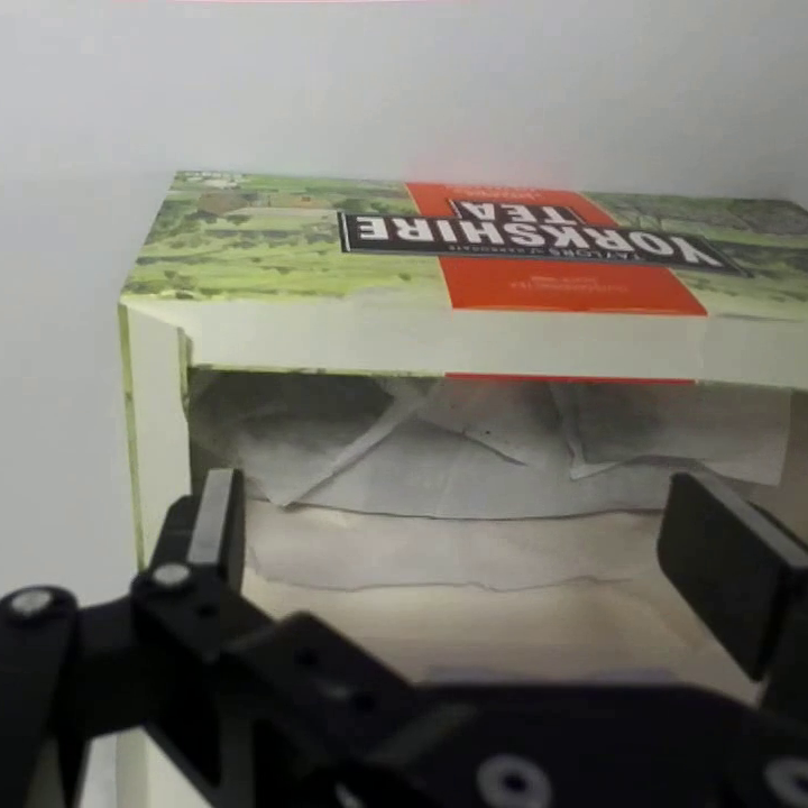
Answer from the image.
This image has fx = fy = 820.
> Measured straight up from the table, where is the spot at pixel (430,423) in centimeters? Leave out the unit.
6.3
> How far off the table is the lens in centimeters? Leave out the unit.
31.6
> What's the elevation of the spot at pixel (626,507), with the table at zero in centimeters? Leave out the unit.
6.1
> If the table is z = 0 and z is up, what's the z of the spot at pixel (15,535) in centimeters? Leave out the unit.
0.0
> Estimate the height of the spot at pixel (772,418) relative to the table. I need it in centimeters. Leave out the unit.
8.0
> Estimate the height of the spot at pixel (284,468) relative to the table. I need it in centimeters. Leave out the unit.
6.8
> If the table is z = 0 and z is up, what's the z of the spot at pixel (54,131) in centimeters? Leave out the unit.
0.0
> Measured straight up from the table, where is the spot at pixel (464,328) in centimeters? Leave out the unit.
12.5
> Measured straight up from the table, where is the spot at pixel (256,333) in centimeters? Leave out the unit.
12.5
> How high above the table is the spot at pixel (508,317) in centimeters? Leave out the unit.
12.5
